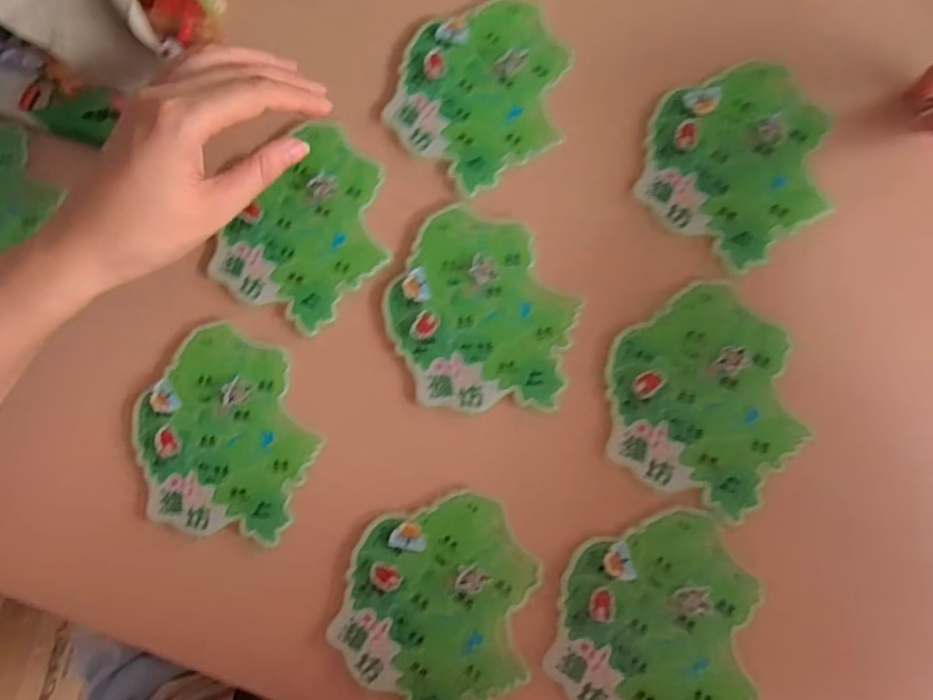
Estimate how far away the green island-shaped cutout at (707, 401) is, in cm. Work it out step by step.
Endpoints: (727, 284), (727, 519)
Real size ≈ 11.9 cm
Size in pixels = 519 − 284 = 235 px
Focal length ≈ 620 px
Distance = focal length × real size / size in pixels = 620 × 11.9 / 235 = 31.4 cm
